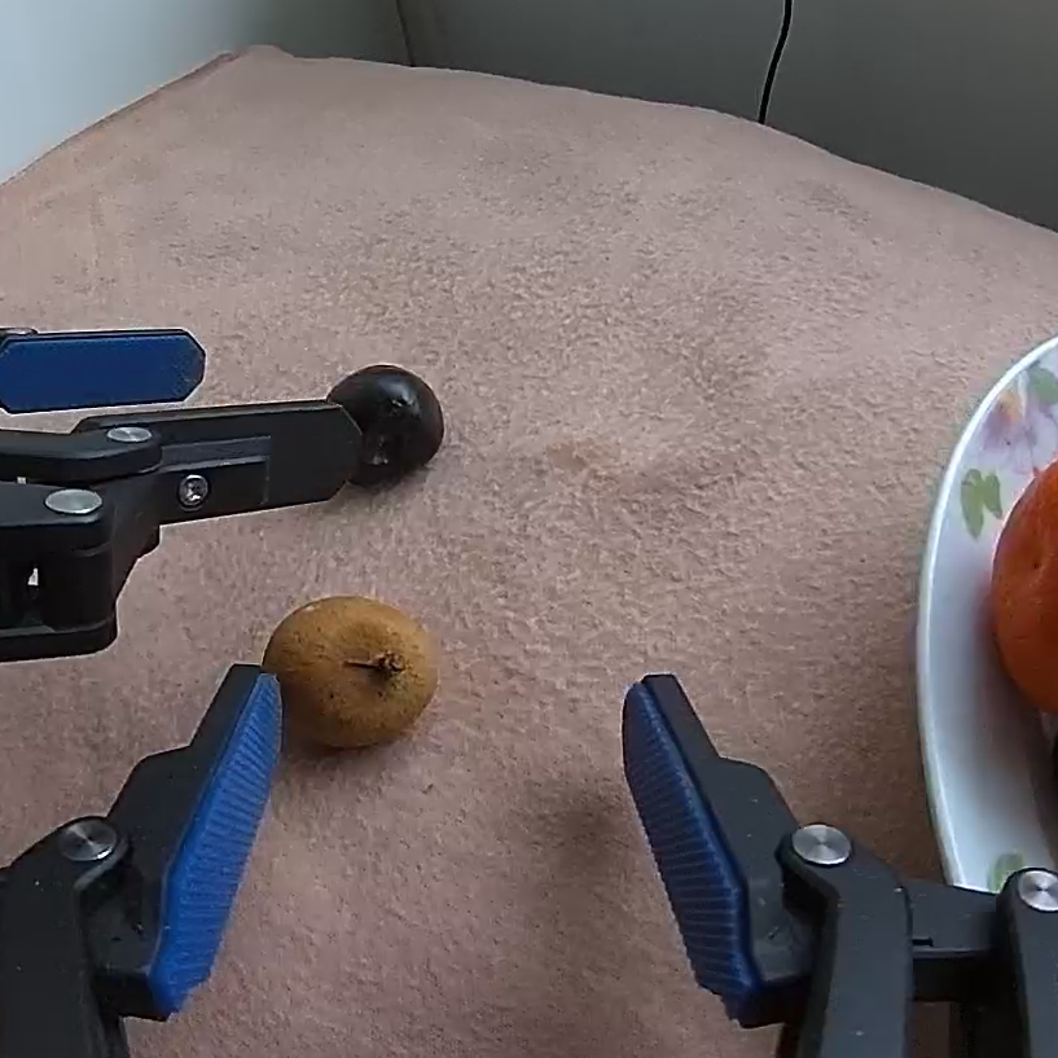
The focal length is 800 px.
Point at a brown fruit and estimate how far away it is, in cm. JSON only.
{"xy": [354, 664], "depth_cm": 12.7}
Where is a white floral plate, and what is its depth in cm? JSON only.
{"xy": [1001, 741], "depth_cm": 9.4}
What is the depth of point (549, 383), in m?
0.19
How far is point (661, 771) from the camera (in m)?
0.10
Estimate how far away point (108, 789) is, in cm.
13.9
